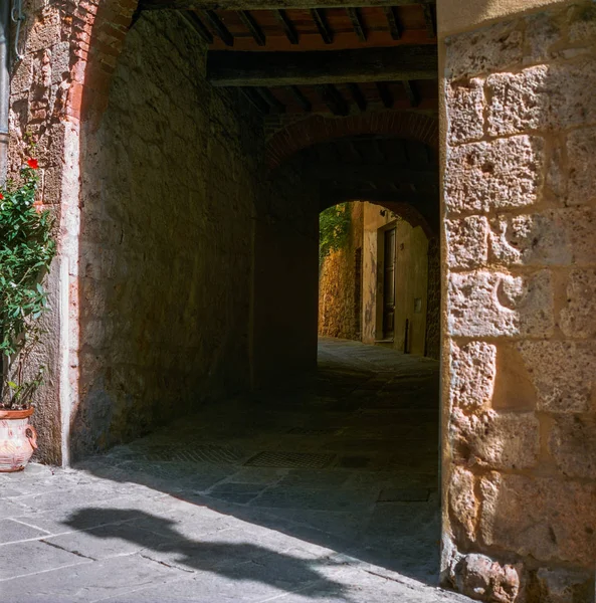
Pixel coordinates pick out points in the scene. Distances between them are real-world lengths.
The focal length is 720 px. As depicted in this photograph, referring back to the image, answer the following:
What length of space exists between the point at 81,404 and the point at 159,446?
2.30 ft

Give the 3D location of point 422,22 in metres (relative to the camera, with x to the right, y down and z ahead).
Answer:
(1.01, -2.27, 5.86)

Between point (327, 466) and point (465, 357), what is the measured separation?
6.76 ft

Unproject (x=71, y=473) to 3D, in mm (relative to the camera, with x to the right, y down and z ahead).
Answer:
(-1265, 964, 4027)

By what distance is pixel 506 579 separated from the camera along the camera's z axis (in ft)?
7.82

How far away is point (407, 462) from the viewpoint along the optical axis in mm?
4406

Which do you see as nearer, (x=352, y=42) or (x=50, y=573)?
(x=50, y=573)

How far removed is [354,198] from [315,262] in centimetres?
220

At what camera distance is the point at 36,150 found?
4.34 meters

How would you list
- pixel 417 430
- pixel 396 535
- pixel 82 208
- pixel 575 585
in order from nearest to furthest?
pixel 575 585, pixel 396 535, pixel 82 208, pixel 417 430

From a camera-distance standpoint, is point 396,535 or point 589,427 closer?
point 589,427

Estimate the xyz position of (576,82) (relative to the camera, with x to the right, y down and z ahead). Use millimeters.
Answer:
(917, -720, 2371)

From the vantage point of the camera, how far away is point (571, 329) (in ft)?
7.70

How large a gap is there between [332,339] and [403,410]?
1316cm

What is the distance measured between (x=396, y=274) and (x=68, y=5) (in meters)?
12.1

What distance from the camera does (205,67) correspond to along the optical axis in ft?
20.8

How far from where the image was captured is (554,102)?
94.4 inches

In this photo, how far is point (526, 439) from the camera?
240cm

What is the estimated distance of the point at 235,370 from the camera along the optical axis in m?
7.25

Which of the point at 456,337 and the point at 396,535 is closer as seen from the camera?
the point at 456,337

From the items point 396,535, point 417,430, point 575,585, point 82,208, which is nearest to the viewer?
point 575,585

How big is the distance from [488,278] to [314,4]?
10.6 ft

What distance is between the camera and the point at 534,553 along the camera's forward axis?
7.76ft
